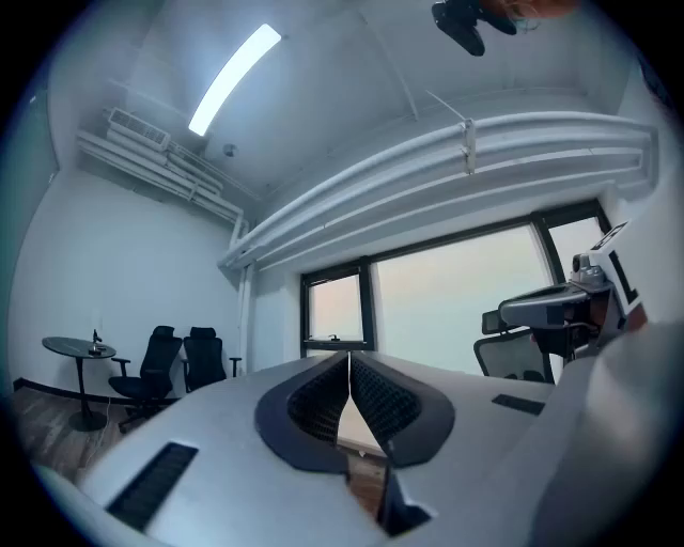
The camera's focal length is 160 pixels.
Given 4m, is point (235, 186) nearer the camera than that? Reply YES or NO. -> YES
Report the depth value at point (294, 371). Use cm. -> Roughly 7.8cm.
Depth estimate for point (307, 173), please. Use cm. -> Point (307, 173) sits about 202.8cm away.
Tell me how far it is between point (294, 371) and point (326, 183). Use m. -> Just about 1.162m.
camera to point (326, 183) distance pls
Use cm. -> Looks like 102.0cm.
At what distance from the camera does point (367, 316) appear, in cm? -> Roughly 146.5cm.
